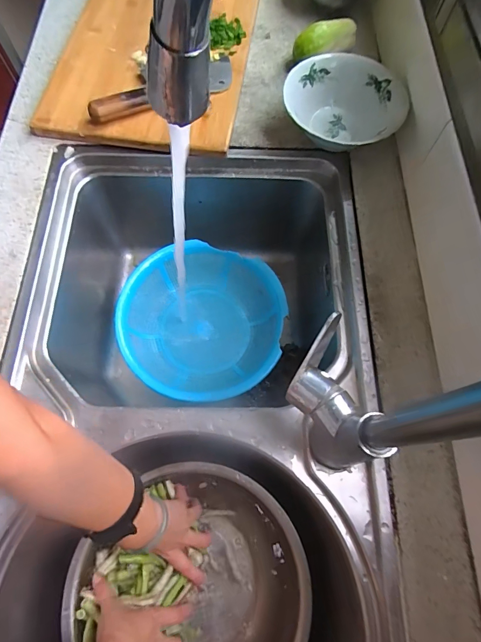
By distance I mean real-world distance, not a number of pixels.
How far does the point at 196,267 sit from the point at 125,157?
205 millimetres

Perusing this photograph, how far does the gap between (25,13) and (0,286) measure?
3.300ft

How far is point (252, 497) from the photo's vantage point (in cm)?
50.0

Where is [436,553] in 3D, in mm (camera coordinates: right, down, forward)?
(192, 227, 353)

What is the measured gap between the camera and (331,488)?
0.386 meters

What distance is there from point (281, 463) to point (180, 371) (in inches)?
10.96

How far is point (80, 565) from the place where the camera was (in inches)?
18.20

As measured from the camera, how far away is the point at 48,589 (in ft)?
2.158

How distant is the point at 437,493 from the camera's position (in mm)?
374

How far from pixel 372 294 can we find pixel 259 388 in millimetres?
234

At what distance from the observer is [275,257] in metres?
0.707

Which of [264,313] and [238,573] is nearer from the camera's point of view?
[238,573]

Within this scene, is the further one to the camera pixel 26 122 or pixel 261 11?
pixel 261 11

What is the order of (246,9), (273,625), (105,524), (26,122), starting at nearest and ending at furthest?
1. (105,524)
2. (273,625)
3. (26,122)
4. (246,9)

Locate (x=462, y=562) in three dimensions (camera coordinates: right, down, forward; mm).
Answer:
(215, 234, 350)

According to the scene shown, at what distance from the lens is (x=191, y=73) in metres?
0.162

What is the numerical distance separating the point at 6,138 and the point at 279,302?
0.482m

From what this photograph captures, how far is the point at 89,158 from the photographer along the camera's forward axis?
537mm

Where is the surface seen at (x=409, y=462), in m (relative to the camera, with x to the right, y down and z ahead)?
(0.179, 0.150, 0.382)

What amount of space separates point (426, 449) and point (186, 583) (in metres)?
0.353

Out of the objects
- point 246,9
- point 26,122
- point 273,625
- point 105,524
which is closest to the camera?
point 105,524

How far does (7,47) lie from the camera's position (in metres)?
1.064
